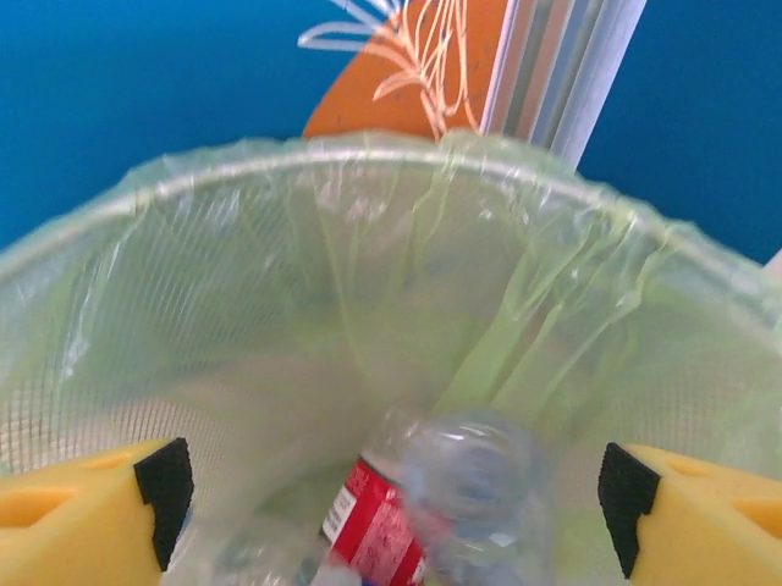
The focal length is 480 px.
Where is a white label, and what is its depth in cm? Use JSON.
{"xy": [343, 506], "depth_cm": 25.2}
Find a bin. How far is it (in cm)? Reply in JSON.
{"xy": [259, 293], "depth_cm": 20.8}
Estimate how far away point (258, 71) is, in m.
0.174
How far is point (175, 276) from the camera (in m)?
0.175
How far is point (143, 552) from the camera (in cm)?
7.9
